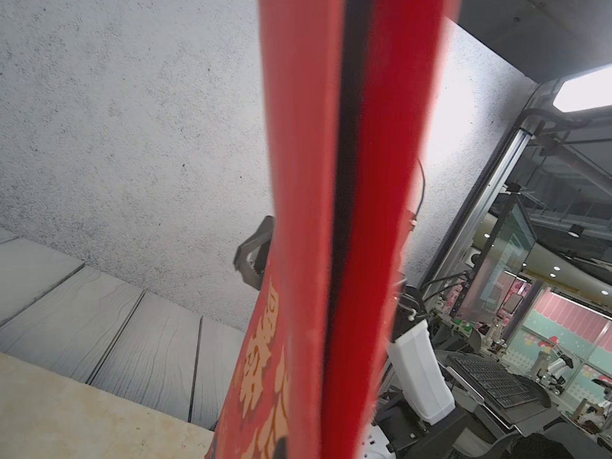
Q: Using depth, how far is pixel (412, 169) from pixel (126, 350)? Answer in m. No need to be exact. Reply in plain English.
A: The distance separating pixel (412, 169) and pixel (126, 350) is roughly 0.78 m.
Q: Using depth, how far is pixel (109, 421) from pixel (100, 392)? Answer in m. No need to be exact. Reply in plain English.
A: The distance separating pixel (109, 421) and pixel (100, 392) is roughly 0.07 m.
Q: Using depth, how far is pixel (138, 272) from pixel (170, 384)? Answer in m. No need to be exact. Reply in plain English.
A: The distance separating pixel (138, 272) and pixel (170, 384) is roughly 0.24 m.
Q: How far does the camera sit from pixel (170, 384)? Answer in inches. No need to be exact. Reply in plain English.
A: From where the picture was taken, pixel (170, 384) is about 28 in away.
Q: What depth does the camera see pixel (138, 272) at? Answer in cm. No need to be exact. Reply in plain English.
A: Measured from the camera, pixel (138, 272) is 69 cm away.
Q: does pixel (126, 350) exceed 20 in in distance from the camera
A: yes
